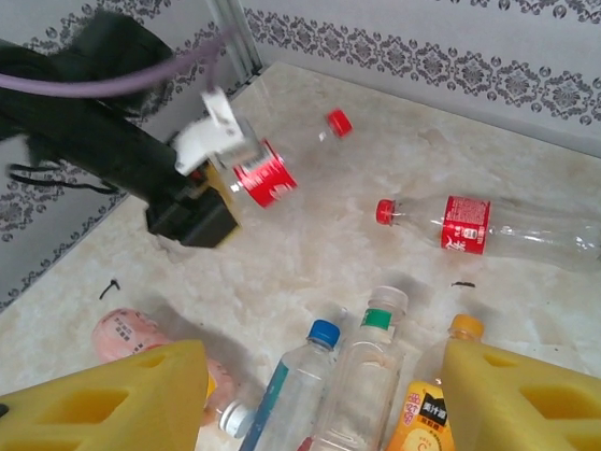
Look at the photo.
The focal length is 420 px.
(1) Reading the objects left to right like words in a sentence, does the orange juice bottle @ (x=425, y=416) come before or after the blue-capped bottle @ (x=323, y=335)?
Solution: after
(2) Turn the picture a quarter turn clockwise: would the orange juice bottle @ (x=425, y=416) be above or below the blue-capped bottle @ (x=323, y=335)?
Solution: below
(3) Plotting raw top-origin pixel (x, y) centers on a standard y-up chart, which point sits nearer the chart's bottom, the orange juice bottle @ (x=425, y=416) or the blue-capped bottle @ (x=323, y=335)?
Solution: the blue-capped bottle
